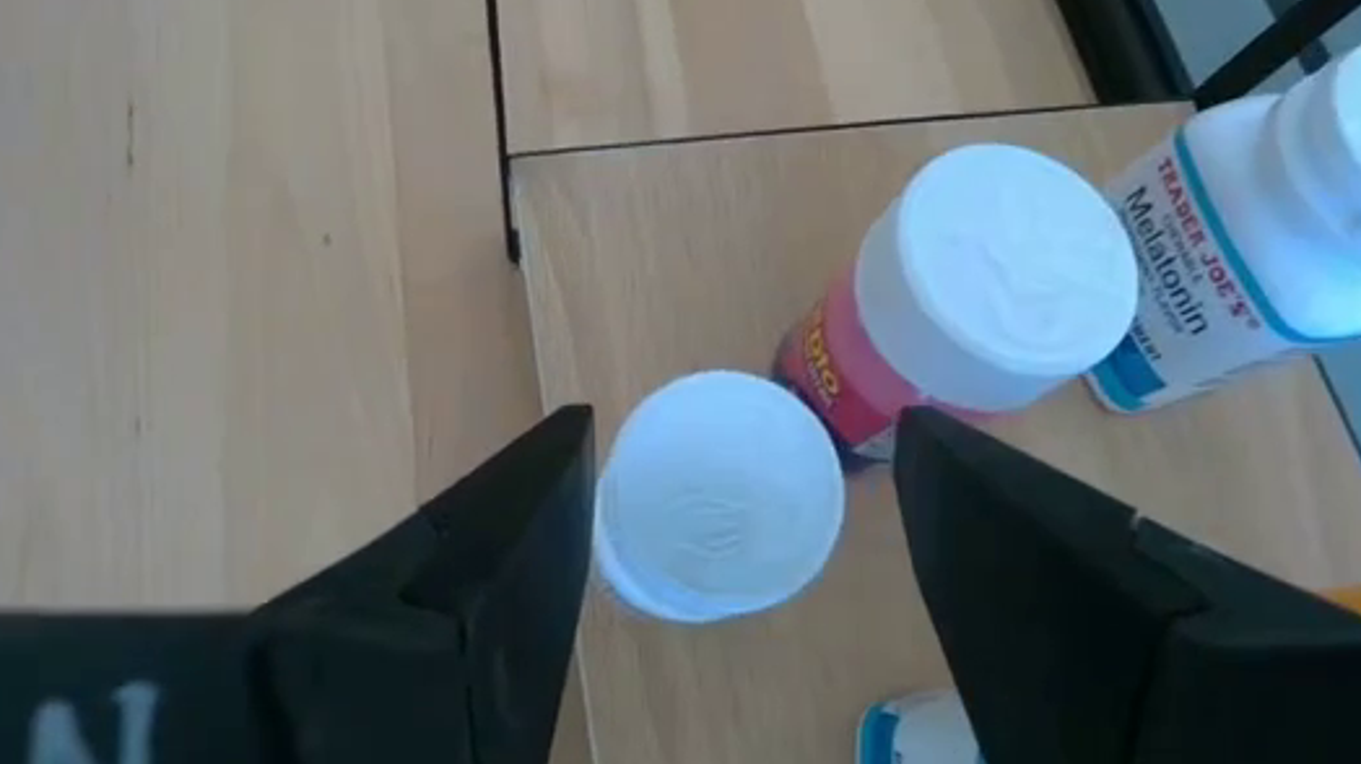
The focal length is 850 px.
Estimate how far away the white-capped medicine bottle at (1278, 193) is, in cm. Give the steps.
True span ≈ 4.7 cm
Edge pixels: (1246, 98), (1329, 342)
Span in pixels = sqrt((1329 - 1246)^2 + (342 - 98)^2) = 258 px
Depth = focal length * true span / span in pixels = 850 * 4.7 / 258 = 15.5 cm
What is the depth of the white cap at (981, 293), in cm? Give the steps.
True span ≈ 3.9 cm
Edge pixels: (901, 374), (1090, 184)
Span in pixels = sqrt((1090 - 901)^2 + (374 - 184)^2) = 268 px
Depth = focal length * true span / span in pixels = 850 * 3.9 / 268 = 12.4 cm
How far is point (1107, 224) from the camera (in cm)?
12.4
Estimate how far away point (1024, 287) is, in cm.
11.9
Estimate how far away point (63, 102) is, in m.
0.243
